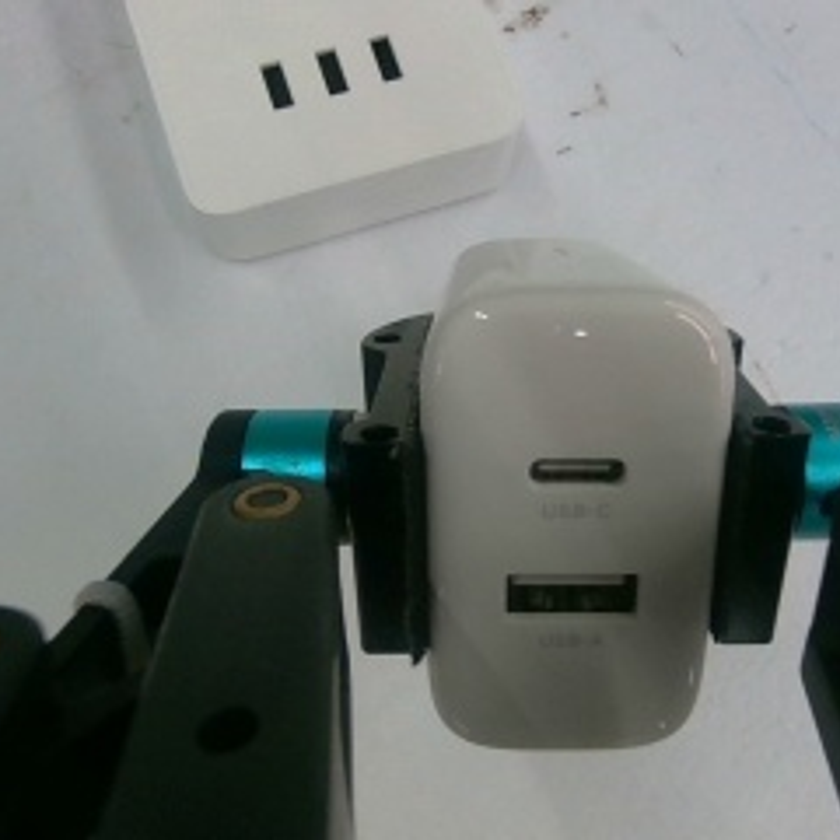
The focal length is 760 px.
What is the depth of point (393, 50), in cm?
19.1
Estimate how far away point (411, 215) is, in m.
0.22
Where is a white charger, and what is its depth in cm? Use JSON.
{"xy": [579, 358], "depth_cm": 8.2}
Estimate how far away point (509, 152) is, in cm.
19.9
